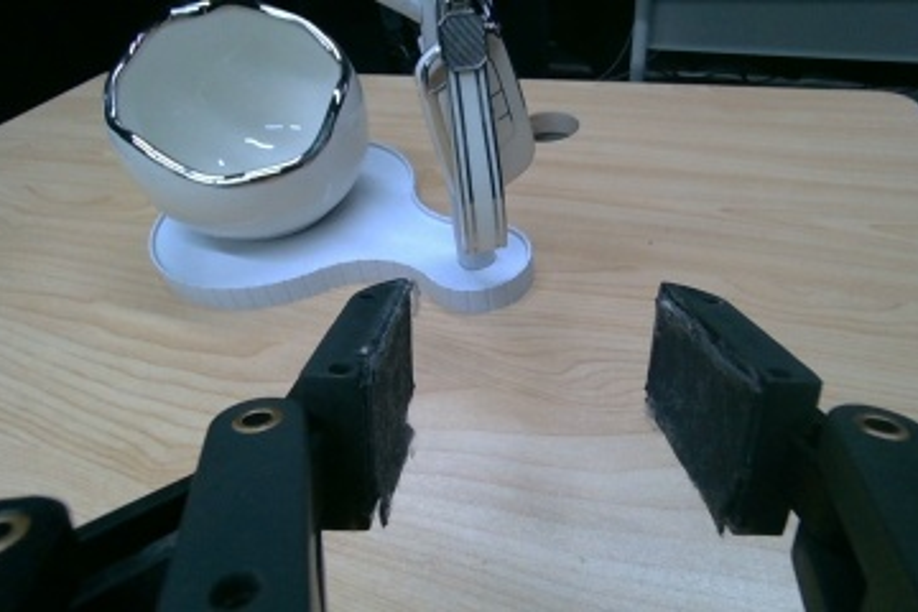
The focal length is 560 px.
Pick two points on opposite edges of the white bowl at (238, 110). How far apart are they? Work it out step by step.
Physical span: about 12.6 cm
Opposite edges: (108, 121), (365, 121)
Apparent span = 365 - 108 = 257 px
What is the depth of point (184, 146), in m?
0.320
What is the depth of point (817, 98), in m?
0.408
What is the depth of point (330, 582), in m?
0.191
